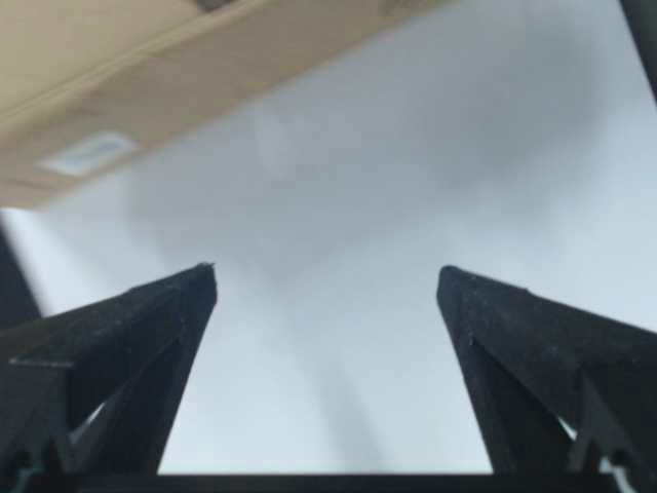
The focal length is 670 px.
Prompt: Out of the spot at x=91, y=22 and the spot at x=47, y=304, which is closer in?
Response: The spot at x=91, y=22.

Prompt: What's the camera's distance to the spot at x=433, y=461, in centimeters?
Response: Roughly 26.9 cm.

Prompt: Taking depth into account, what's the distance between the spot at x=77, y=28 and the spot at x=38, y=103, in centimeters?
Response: Roughly 2.2 cm.

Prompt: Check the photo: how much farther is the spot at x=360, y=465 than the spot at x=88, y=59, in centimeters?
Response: Roughly 9.7 cm.

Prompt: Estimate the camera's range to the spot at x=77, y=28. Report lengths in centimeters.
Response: Roughly 16.6 cm.

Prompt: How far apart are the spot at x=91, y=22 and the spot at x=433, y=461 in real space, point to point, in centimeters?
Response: Roughly 20.3 cm.

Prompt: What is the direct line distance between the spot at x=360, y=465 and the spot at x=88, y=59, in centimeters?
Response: Roughly 18.2 cm.

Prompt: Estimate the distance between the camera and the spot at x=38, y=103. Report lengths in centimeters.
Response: Roughly 17.3 cm.

